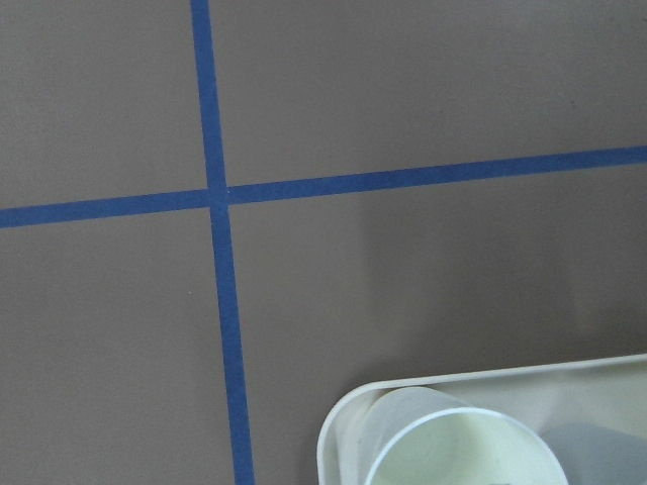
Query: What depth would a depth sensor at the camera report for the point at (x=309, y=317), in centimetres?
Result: 25.1 cm
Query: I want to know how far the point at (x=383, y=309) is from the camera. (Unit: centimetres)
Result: 25.3 cm
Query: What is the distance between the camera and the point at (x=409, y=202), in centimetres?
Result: 25.9 cm
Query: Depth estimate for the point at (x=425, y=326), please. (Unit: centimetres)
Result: 25.4 cm
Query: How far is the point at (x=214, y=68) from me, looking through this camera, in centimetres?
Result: 25.9 cm
